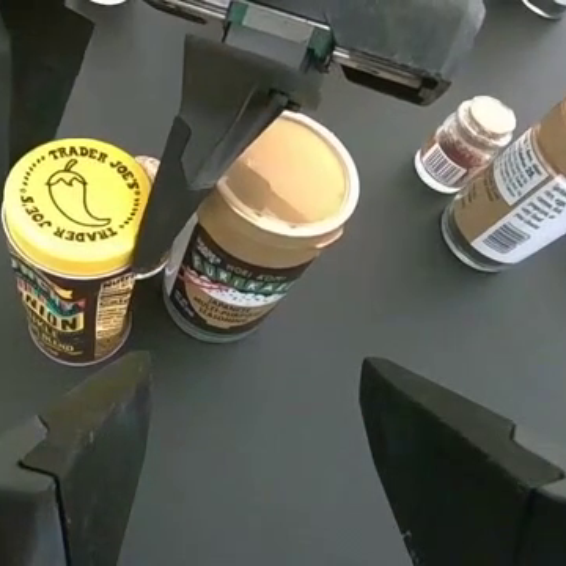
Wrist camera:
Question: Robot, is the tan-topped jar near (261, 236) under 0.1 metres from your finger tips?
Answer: Yes.

